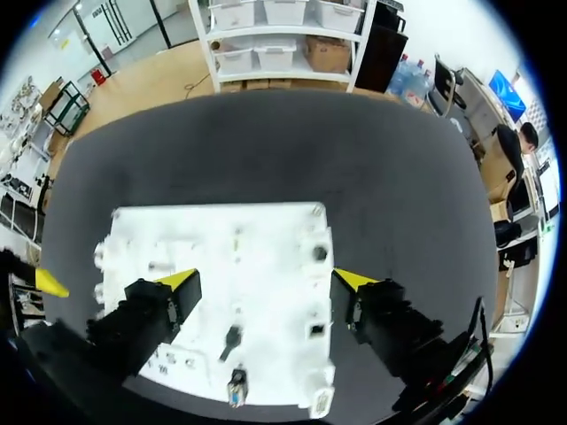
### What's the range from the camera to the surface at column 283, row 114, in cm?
~25.7cm

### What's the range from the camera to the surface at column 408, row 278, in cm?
~17.2cm

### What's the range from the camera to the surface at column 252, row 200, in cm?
~21.2cm

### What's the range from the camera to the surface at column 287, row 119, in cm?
~25.3cm

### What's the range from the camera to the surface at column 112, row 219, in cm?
~21.1cm

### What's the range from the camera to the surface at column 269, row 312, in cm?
~16.8cm

